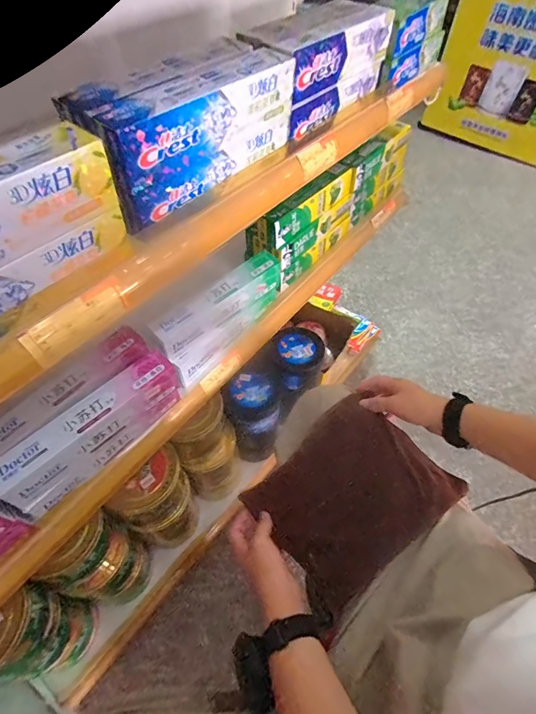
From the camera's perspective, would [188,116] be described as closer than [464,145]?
Yes

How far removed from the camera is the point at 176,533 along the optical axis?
82.0 cm

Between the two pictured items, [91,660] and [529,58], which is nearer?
[91,660]

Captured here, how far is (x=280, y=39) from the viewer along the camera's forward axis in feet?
1.43

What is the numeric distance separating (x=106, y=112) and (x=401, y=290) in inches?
57.29

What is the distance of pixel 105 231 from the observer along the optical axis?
1.111ft

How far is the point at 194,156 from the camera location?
1.246 feet

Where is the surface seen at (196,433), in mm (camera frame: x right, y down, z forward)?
(-133, 144, 721)

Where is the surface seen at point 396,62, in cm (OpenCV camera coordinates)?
(20.2, -46.3, 60.6)

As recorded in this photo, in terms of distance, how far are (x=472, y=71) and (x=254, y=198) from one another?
92.68 inches

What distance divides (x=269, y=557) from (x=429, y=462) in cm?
25.0

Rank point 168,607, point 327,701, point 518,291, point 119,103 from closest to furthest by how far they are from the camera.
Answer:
point 119,103, point 327,701, point 168,607, point 518,291

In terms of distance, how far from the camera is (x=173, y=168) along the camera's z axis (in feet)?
1.21

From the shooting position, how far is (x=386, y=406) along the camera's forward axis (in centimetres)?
56.3

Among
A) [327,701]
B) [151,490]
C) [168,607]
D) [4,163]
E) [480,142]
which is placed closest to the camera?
[4,163]

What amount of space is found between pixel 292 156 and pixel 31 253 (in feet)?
1.15

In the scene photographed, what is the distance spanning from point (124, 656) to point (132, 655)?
1.8cm

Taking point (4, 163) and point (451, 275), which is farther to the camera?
point (451, 275)

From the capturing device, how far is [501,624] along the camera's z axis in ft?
1.12

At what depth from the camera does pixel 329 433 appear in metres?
0.55

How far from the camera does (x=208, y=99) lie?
1.161 feet

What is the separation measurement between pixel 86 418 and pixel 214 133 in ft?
1.12

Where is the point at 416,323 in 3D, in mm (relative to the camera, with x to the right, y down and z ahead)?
(567, -128, 1474)
